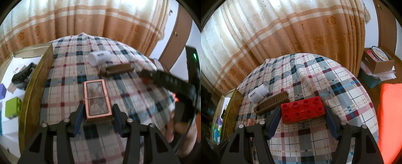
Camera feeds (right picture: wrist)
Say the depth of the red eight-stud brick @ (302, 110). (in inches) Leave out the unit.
4.1
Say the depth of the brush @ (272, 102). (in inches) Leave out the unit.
6.2
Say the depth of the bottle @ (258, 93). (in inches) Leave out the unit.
6.9
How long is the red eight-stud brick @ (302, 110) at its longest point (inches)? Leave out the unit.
2.4
